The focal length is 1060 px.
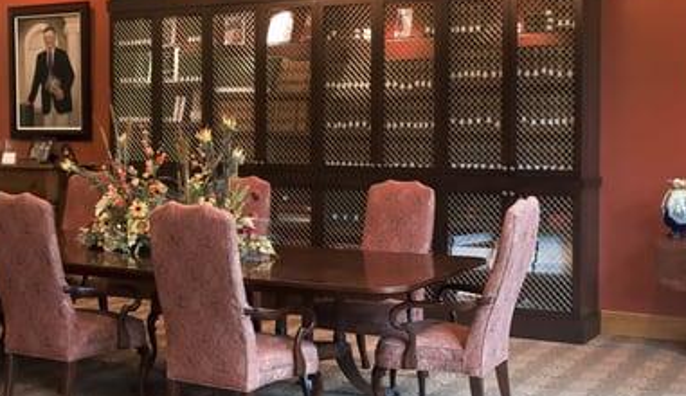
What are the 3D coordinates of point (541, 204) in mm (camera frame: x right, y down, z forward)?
(1268, 40, 6804)

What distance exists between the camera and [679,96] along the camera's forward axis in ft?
22.1

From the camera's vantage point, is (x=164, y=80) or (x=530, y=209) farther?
(x=164, y=80)

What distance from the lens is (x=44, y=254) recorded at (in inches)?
185

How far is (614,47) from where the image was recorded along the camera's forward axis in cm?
692

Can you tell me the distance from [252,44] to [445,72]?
1.58m

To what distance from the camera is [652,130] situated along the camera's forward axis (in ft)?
22.4

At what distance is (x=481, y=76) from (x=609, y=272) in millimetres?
1550

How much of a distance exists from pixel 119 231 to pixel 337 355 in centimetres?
126

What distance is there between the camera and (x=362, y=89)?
7.38 metres

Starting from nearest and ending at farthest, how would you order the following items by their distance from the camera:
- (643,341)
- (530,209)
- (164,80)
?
(530,209) → (643,341) → (164,80)

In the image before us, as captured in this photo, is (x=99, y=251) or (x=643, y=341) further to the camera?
(x=643, y=341)

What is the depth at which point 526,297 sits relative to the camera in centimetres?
693

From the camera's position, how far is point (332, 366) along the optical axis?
5.99 meters

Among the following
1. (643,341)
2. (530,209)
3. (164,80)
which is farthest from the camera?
(164,80)

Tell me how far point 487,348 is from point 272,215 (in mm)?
3497

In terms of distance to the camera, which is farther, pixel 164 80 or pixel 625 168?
pixel 164 80

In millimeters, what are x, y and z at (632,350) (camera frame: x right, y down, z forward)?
(1778, 933, 6539)

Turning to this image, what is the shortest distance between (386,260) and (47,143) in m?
4.87

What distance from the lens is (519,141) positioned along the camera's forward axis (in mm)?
6861

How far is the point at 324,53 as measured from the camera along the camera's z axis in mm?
7497

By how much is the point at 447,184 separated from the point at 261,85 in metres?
1.62

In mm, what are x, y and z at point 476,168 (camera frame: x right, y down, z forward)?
(878, -196, 7000)
